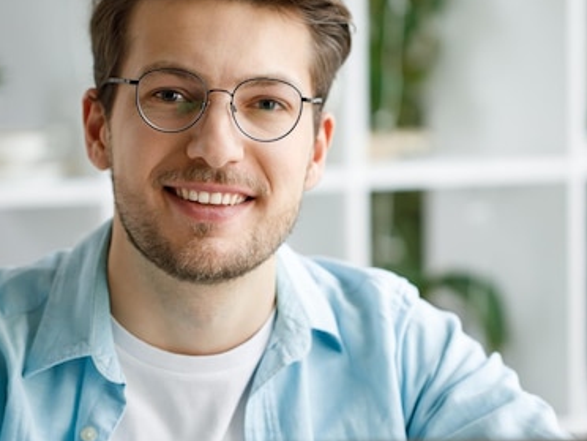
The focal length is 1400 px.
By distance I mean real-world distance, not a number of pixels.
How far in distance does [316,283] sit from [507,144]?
5.08 ft

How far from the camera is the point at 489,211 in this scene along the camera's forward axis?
343 cm

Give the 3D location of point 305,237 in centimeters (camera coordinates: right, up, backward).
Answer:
(3, -4, -320)

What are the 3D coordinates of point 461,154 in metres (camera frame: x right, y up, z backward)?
(0.41, 0.16, -3.41)

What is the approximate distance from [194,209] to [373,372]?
313 mm

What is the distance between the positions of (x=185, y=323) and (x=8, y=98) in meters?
1.43

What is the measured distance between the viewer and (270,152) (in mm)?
1723

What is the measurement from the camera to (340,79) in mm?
3056

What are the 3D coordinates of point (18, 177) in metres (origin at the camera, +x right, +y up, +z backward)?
(-0.57, 0.09, -2.91)

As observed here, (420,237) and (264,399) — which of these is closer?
(264,399)

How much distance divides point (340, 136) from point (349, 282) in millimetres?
1198

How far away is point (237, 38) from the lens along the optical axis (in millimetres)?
1701

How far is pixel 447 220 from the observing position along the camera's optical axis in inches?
136

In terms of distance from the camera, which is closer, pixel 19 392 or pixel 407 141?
pixel 19 392

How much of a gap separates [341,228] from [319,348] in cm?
130

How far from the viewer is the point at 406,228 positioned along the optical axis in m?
3.45

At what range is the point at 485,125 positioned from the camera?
3.38 meters

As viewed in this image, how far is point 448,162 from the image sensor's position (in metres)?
3.23

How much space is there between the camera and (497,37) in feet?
11.0

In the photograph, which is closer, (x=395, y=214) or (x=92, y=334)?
(x=92, y=334)

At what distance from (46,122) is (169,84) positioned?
1.41 m
